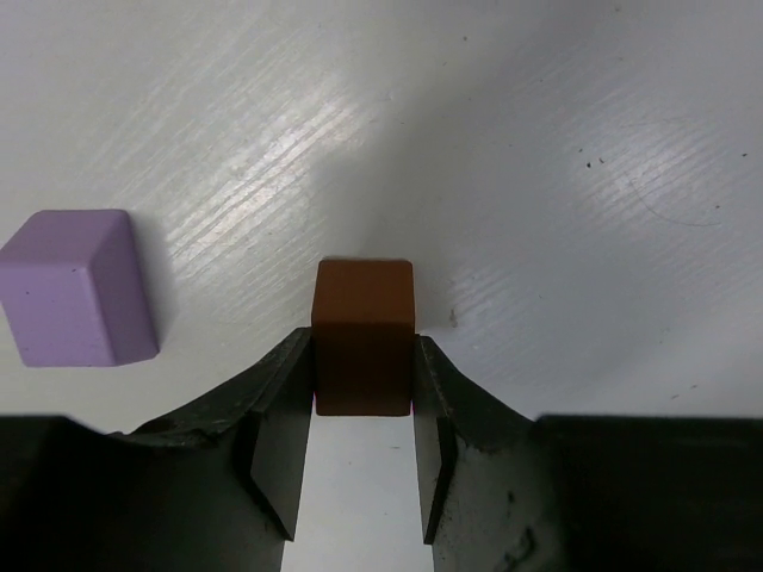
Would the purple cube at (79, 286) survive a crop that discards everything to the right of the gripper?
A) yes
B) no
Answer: A
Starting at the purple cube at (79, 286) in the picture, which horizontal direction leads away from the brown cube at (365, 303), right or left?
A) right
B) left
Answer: B
